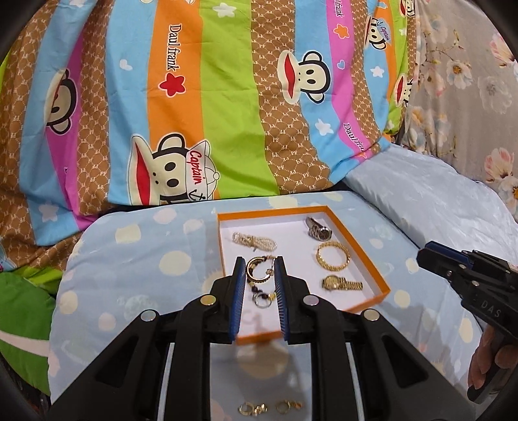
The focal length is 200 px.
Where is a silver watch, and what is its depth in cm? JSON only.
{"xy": [319, 230], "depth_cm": 32.6}
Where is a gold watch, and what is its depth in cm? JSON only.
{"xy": [341, 283], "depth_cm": 24.4}
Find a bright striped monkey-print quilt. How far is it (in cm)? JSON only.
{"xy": [194, 113], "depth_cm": 40.9}
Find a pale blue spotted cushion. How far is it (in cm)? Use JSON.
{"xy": [129, 266], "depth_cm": 24.6}
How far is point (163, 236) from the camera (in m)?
0.304
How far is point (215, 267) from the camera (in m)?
0.270
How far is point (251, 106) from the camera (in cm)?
45.4
